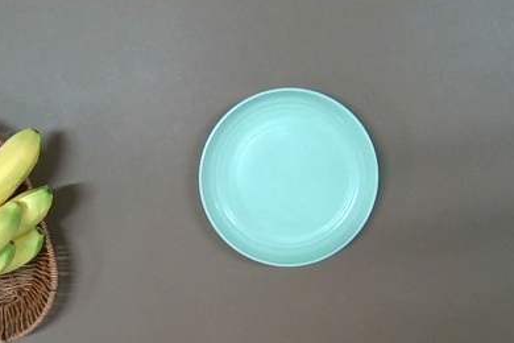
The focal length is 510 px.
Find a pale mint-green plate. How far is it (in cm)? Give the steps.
Location: (290, 174)
Edges: (199, 177), (377, 177)
Span in pixels = 377 - 199 = 178 px
Actual span ~ 19.9 cm
Depth = focal length * actual span / span in pixels = 510 * 19.9 / 178 = 57.0 cm
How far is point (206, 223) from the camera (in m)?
0.612
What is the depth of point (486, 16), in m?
0.544
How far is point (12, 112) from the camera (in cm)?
58.4
